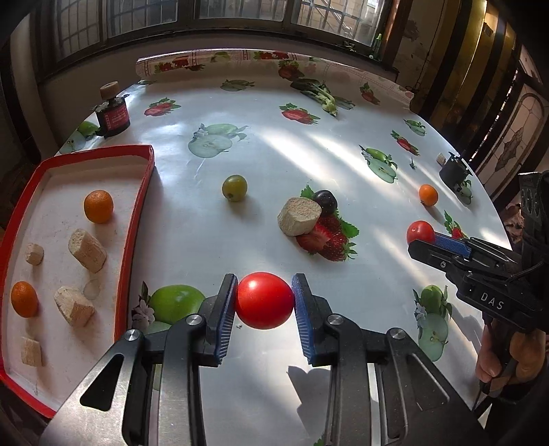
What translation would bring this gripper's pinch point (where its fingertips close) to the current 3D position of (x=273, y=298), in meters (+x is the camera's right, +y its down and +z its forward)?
(0.005, 0.002, -0.029)

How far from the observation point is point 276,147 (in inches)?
11.26

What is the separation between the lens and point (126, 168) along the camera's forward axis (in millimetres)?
223

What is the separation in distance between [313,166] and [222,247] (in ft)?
0.544

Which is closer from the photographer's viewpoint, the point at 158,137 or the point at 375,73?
the point at 158,137

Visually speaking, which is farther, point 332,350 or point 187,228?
point 187,228

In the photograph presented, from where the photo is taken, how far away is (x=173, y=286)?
0.526 feet

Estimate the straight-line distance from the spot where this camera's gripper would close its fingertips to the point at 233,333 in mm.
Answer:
56

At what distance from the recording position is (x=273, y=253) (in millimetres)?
191

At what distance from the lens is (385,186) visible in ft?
0.901

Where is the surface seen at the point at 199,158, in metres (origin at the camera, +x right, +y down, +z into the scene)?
(-0.082, -0.086, 0.254)

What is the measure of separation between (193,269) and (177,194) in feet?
0.297

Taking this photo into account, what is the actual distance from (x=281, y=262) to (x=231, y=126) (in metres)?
0.235

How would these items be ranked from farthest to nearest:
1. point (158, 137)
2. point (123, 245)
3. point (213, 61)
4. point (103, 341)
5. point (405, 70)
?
point (405, 70)
point (213, 61)
point (158, 137)
point (123, 245)
point (103, 341)

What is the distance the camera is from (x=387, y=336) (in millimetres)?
64

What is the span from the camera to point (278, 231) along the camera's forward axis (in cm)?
20.5

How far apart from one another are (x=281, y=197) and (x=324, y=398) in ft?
0.664

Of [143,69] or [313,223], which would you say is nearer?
[313,223]

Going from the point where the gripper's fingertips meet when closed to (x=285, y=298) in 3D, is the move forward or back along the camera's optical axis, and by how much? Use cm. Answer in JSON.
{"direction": "back", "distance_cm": 2.6}

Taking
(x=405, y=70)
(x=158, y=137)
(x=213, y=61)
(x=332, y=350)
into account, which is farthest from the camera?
(x=405, y=70)

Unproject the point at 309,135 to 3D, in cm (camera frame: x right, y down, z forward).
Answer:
(7.4, -14.7, 31.9)

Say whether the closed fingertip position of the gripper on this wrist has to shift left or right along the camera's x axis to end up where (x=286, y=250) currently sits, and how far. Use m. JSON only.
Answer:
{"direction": "right", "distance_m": 0.021}

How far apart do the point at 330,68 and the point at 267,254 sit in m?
0.598

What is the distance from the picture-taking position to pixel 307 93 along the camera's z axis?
0.434m

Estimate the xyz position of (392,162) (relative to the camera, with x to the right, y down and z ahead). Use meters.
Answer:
(0.234, -0.114, 0.321)

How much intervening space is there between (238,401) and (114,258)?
0.163 metres

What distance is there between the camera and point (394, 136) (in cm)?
39.6
